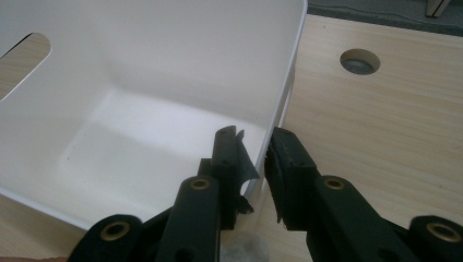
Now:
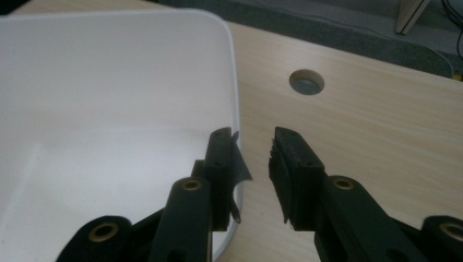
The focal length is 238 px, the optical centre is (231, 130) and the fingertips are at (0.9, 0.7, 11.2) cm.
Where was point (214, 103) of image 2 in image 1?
[270, 84]
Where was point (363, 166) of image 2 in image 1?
[438, 146]
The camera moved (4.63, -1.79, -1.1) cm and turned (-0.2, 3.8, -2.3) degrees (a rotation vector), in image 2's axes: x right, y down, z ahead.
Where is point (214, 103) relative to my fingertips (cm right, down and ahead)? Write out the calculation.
In image 1: (270, 84)
Lens distortion: small
Corrected for the turn = (270, 84) rotated by (0.2, -3.8, 2.3) degrees = (256, 85)
Shift in x = 256 − 214 = 42 px
Pixels from centre = 256 − 231 = 25 px
Depth = (focal length × move right − pixels from centre × move ahead) ÷ shift = (238 × 4.63 − 25 × (-1.1)) ÷ 42 = (1101.94 − (-27.5)) ÷ 42 = 1129.44 ÷ 42 = 26.9 cm
Right of the camera = (x − centre x) × depth ÷ focal length = (214 − 231) × 26.9 ÷ 238 = -1.9 cm
Down from the camera = (y − centre y) × depth ÷ focal length = (103 − 130) × 26.9 ÷ 238 = -3.1 cm
From the fingertips = (right, down, depth) − fingertips = (-1.9, -3.1, 26.9) − (0.9, 0.7, 11.2) = (-2.8, -3.8, 15.7) cm
Between the fingers? no
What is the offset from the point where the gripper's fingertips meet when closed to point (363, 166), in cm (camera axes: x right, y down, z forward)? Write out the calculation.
In image 1: (438, 146)
Lens distortion: small
Corrected for the turn = (438, 146) rotated by (0.2, -3.8, 2.3) degrees = (411, 152)
Shift in x = 411 − 363 = 48 px
Pixels from centre = 411 − 231 = 180 px
Depth = (focal length × move right − pixels from centre × move ahead) ÷ shift = (238 × 4.63 − 180 × (-1.1)) ÷ 48 = (1101.94 − (-198)) ÷ 48 = 1299.94 ÷ 48 = 27.1 cm
Right of the camera = (x − centre x) × depth ÷ focal length = (363 − 231) × 27.1 ÷ 238 = 15.0 cm
Down from the camera = (y − centre y) × depth ÷ focal length = (166 − 130) × 27.1 ÷ 238 = 4.1 cm
From the fingertips = (right, down, depth) − fingertips = (15.0, 4.1, 27.1) − (0.9, 0.7, 11.2) = (14.1, 3.4, 15.9) cm
Between the fingers? no
